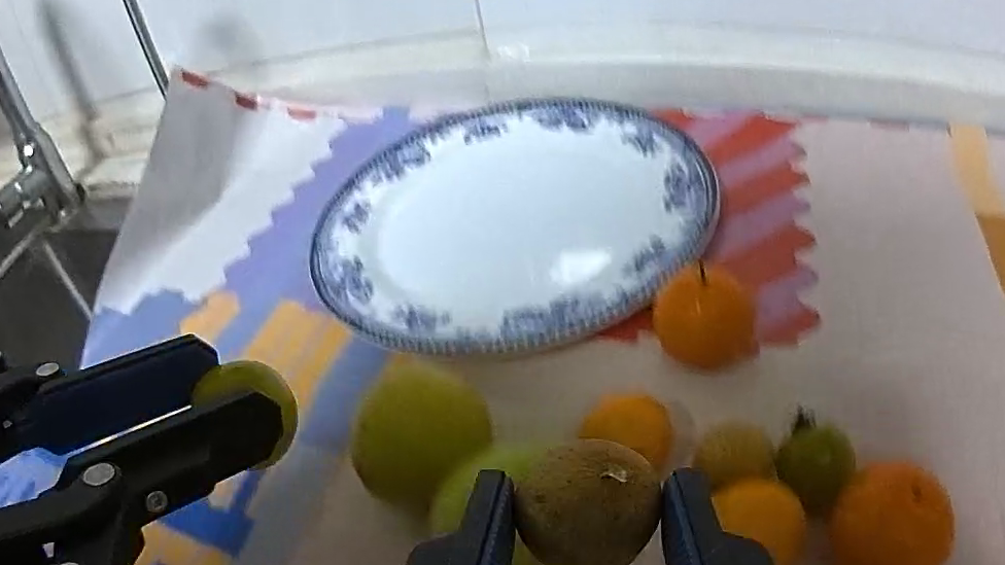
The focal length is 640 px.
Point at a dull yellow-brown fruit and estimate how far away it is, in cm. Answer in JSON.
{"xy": [587, 506], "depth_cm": 11.0}
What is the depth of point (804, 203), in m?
0.321
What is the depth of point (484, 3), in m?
0.382
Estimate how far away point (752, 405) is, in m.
0.236
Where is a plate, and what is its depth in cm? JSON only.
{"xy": [529, 223], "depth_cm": 33.1}
